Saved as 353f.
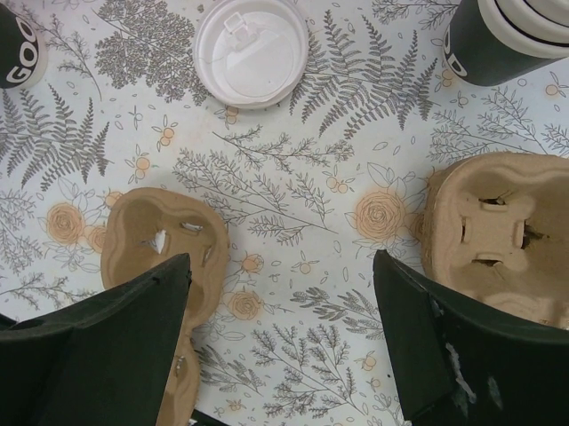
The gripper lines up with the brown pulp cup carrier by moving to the left.
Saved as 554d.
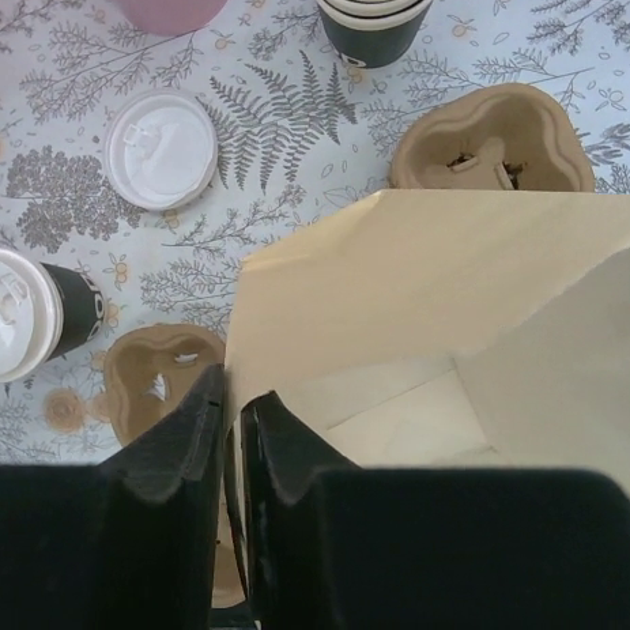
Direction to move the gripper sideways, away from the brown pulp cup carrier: left.
